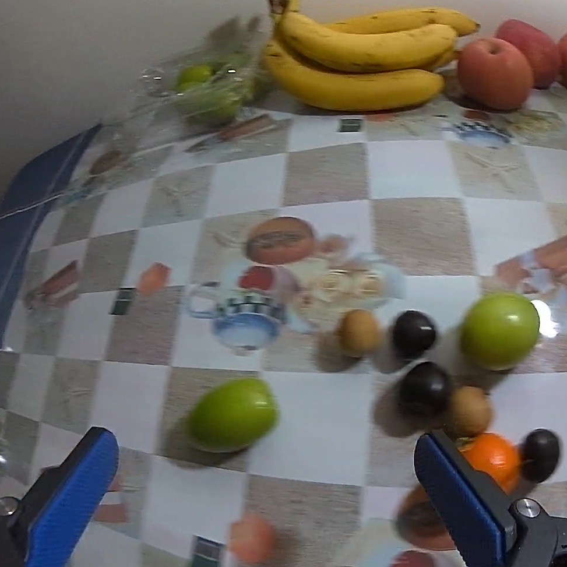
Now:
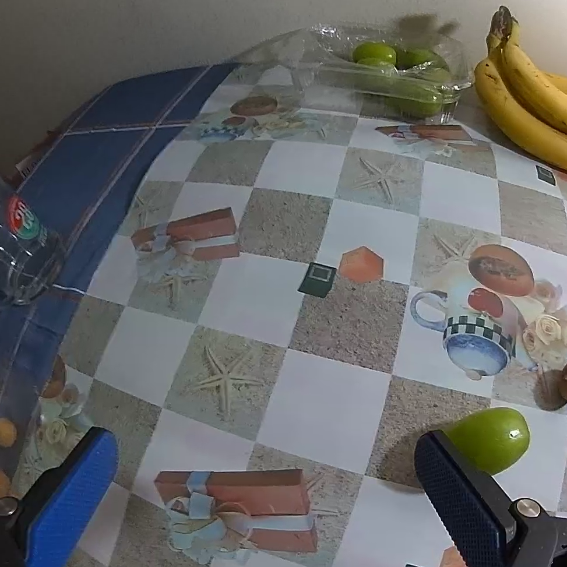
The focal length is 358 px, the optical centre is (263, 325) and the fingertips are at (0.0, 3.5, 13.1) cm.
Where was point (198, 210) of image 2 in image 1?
[58, 267]
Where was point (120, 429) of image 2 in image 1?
[21, 443]
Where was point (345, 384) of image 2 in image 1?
[138, 380]
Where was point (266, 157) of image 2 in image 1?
[98, 209]
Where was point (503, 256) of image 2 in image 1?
[281, 226]
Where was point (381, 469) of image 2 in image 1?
[164, 449]
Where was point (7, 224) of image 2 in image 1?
out of view
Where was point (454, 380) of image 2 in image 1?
[222, 360]
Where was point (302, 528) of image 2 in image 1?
[115, 502]
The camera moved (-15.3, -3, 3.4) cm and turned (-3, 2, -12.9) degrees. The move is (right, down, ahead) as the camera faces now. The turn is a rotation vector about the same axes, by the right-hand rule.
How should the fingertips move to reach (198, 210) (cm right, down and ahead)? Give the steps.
Match in image 1: (58, 267)
Lens distortion: too large to triangulate
Depth by eye: about 28.6 cm
Right of the camera: about -5.4 cm
Down from the camera: about -9.7 cm
From the fingertips = (right, down, depth) - fingertips = (-5.4, -9.7, 28.6) - (0.0, 3.5, 13.1) = (-5.4, -13.2, 15.5) cm
Between the fingers? no
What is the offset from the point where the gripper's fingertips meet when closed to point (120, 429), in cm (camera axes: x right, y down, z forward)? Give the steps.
Match in image 1: (21, 443)
Lens distortion: too large to triangulate
Depth by eye: about 22.6 cm
Right of the camera: about -9.8 cm
Down from the camera: about 7.2 cm
From the fingertips = (right, down, depth) - fingertips = (-9.8, 7.2, 22.6) - (0.0, 3.5, 13.1) = (-9.8, 3.7, 9.5) cm
Between the fingers? no
